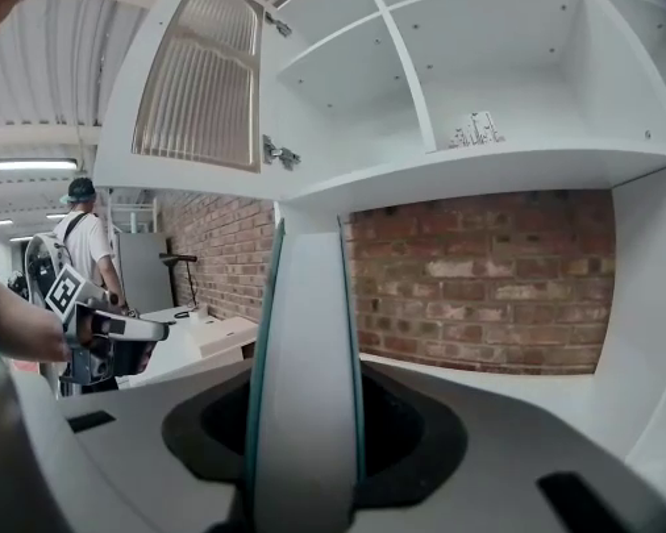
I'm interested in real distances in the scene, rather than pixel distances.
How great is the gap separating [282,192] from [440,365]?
0.631m

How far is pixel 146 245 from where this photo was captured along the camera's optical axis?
157.2 cm

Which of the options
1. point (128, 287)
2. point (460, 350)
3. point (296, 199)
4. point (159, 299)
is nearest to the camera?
point (296, 199)

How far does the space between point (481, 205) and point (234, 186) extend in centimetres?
55.6

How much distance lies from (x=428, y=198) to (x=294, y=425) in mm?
491

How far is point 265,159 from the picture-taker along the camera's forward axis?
0.339 meters

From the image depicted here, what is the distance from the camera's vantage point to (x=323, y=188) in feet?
1.056

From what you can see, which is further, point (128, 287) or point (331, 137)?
point (128, 287)

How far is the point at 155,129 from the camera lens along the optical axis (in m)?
0.180

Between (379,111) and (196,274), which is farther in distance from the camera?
(196,274)

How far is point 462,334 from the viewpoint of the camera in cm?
49.4

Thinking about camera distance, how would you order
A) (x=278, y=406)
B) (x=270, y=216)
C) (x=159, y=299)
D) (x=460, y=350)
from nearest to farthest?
(x=278, y=406), (x=460, y=350), (x=270, y=216), (x=159, y=299)

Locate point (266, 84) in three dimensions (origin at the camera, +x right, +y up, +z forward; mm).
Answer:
(-136, 400, 328)

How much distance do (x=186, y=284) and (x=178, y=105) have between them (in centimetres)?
188.9

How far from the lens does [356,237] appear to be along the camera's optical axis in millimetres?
634

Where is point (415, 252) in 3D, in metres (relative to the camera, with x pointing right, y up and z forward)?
(0.231, 0.040, 0.543)

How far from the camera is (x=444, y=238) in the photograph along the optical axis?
49.7 cm

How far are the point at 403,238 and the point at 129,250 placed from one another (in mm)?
2398

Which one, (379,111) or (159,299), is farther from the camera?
(159,299)

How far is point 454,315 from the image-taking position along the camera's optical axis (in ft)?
1.649

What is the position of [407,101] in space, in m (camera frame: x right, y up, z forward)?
(0.205, 0.429, 0.423)

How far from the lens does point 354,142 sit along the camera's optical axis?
0.520m

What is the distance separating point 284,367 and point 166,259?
1704mm
